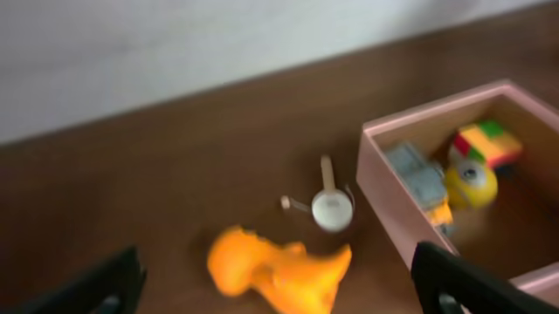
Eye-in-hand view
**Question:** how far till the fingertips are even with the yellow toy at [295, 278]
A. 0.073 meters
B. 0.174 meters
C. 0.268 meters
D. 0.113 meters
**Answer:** D

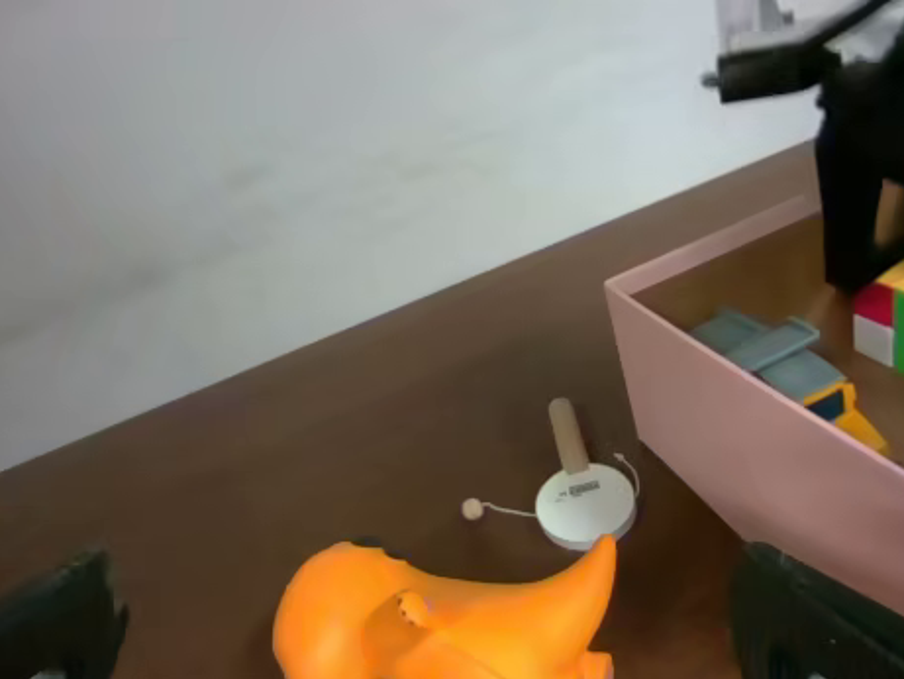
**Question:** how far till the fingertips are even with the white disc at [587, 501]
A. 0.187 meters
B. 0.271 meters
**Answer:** A

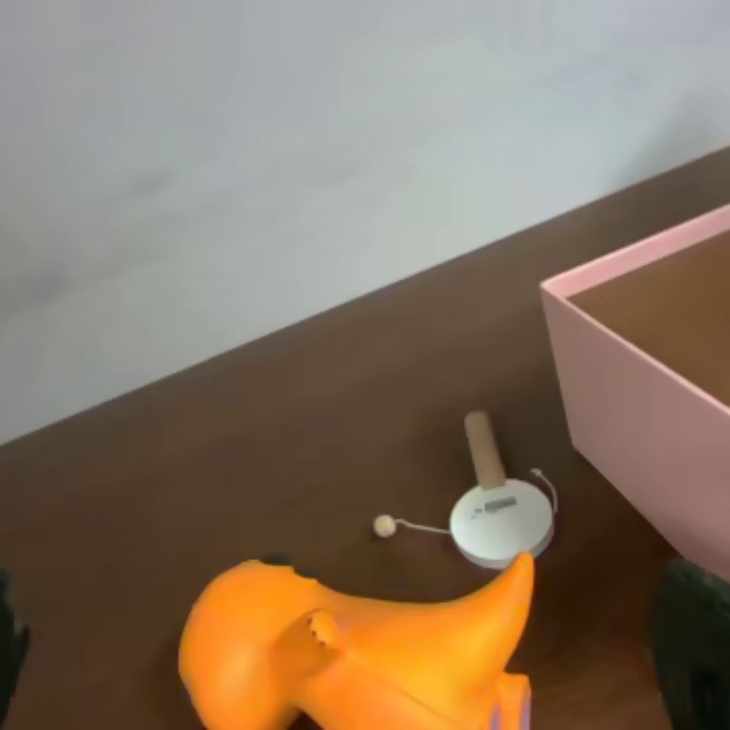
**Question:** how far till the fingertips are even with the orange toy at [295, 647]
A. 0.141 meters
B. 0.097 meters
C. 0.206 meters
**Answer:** B

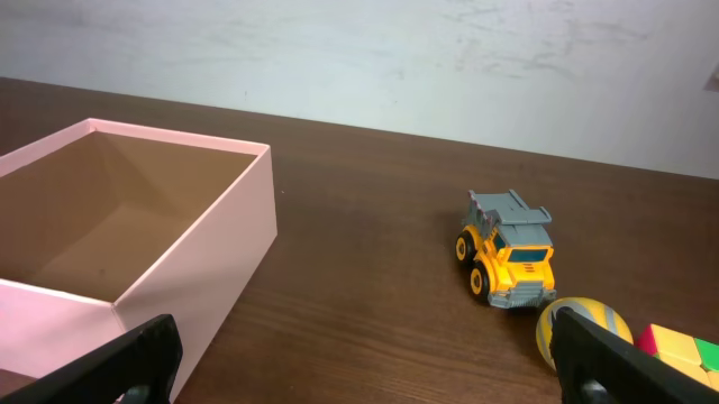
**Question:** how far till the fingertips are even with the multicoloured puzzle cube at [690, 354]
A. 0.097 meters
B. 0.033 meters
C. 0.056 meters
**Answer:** A

